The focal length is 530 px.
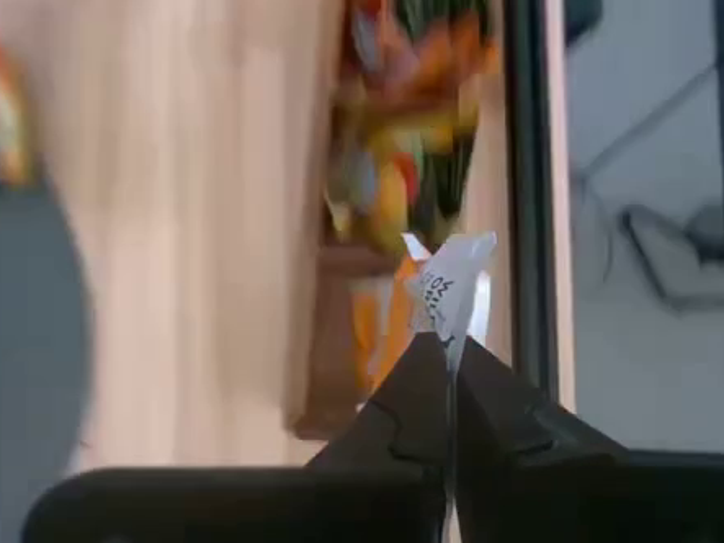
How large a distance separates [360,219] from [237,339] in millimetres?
91

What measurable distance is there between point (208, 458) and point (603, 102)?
127.3cm

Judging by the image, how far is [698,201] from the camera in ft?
4.17

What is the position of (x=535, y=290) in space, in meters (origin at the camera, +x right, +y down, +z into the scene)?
(0.098, 0.011, 0.294)

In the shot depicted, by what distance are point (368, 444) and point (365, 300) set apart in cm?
21.0

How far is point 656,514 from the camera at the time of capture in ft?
0.12

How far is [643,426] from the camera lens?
3.987ft

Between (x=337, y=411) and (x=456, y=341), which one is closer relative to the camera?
(x=456, y=341)

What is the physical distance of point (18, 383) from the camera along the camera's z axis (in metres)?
0.26

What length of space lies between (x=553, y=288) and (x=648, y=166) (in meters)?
1.16

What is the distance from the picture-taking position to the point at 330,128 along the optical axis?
0.25m

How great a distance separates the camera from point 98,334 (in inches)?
10.71

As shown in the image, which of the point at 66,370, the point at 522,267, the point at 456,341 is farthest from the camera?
the point at 522,267

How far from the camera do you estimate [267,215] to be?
290 mm

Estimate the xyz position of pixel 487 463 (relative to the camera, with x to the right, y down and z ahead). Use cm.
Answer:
(1.7, 2.6, 7.0)

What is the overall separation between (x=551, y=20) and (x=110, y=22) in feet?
0.82

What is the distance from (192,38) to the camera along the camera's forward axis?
289mm

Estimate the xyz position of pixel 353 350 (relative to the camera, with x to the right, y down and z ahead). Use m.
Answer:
(-0.004, 0.042, 0.281)

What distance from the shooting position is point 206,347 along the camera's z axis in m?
0.28

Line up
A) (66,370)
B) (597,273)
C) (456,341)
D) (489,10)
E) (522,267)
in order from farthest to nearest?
(597,273)
(522,267)
(66,370)
(489,10)
(456,341)

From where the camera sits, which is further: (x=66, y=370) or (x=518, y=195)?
(x=518, y=195)

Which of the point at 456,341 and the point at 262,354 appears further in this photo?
the point at 262,354

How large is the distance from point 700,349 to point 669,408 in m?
0.17
